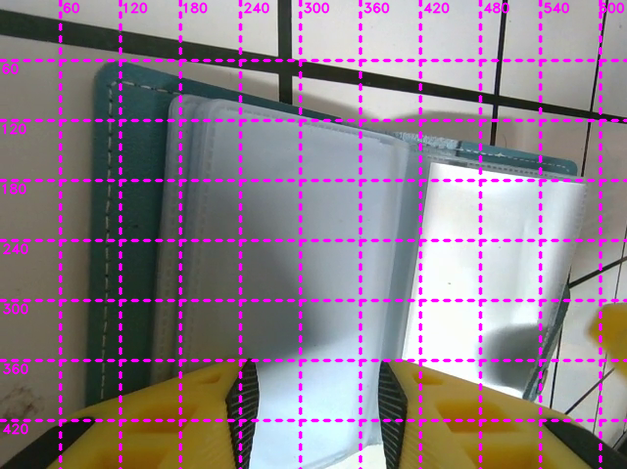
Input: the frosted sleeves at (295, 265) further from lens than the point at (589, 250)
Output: No
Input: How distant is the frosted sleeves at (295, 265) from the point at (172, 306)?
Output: Approx. 2.8 cm
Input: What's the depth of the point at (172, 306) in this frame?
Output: Approx. 8.0 cm
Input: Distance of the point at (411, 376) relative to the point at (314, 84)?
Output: Approx. 7.5 cm
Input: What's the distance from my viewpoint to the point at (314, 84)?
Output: Approx. 10.1 cm
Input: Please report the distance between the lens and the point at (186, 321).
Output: Approx. 8.0 cm
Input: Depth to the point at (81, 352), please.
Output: Approx. 7.8 cm
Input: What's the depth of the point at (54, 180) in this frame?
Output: Approx. 7.1 cm
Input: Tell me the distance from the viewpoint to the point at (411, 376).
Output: Approx. 8.0 cm
